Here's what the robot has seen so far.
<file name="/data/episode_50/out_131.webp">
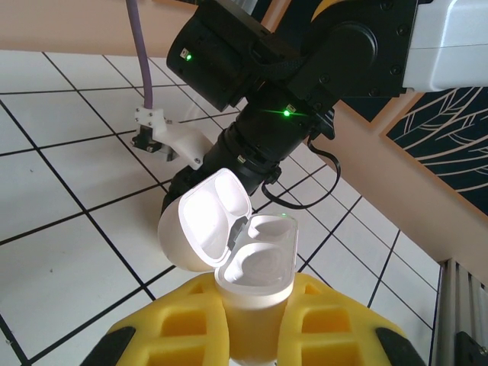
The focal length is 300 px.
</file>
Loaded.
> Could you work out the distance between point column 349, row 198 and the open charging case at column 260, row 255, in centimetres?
The direct distance between point column 349, row 198 and the open charging case at column 260, row 255 works out to 55.2 cm.
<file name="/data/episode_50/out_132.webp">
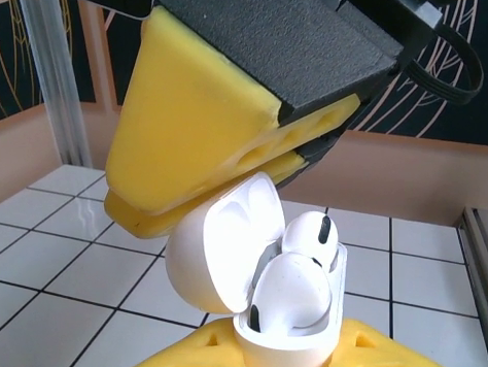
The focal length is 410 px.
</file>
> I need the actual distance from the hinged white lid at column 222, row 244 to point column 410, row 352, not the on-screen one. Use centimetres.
Taking depth into account, the hinged white lid at column 222, row 244 and point column 410, row 352 are 4.1 cm apart.
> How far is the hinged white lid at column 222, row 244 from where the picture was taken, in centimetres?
In this image, the depth of the hinged white lid at column 222, row 244 is roughly 8.1 cm.
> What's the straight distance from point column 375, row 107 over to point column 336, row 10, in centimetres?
The distance from point column 375, row 107 to point column 336, row 10 is 56.5 cm.
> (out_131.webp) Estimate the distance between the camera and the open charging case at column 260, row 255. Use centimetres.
In camera coordinates, the open charging case at column 260, row 255 has a depth of 9.2 cm.
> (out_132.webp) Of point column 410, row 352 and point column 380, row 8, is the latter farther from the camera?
Yep.
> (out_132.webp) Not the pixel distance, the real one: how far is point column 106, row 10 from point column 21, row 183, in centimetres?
From point column 106, row 10 to point column 21, row 183 it is 32.6 cm.
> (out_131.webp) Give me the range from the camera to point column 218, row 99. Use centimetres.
Looking through the camera, point column 218, row 99 is about 23.8 cm away.
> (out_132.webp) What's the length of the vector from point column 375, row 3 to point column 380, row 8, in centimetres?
The segment joining point column 375, row 3 and point column 380, row 8 has a length of 0.2 cm.
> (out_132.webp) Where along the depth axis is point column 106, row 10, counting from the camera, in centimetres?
The camera is separated from point column 106, row 10 by 68.9 cm.
